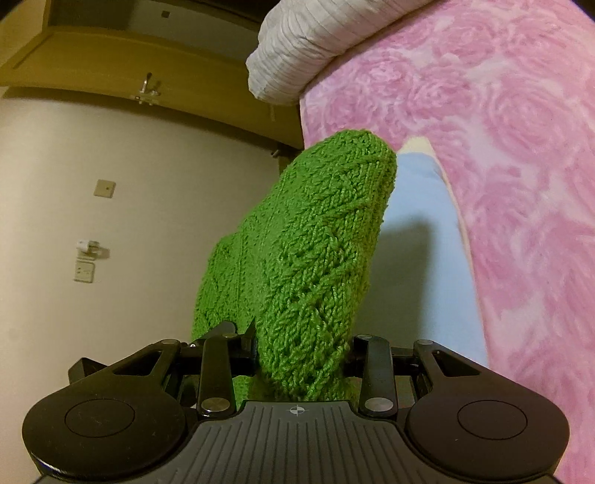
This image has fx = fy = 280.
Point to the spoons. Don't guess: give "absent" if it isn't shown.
absent

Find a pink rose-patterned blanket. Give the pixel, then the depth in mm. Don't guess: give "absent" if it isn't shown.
(502,130), 245 millimeters

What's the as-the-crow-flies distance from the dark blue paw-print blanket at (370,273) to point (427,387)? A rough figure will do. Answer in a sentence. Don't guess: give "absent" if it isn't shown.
absent

